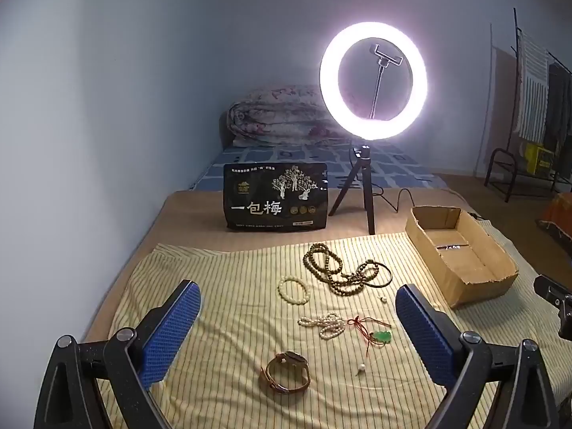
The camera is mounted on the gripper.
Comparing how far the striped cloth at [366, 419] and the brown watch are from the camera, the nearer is the striped cloth.
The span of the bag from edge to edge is 0.150 meters.
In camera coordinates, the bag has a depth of 0.535 meters.
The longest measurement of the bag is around 0.231 meters.
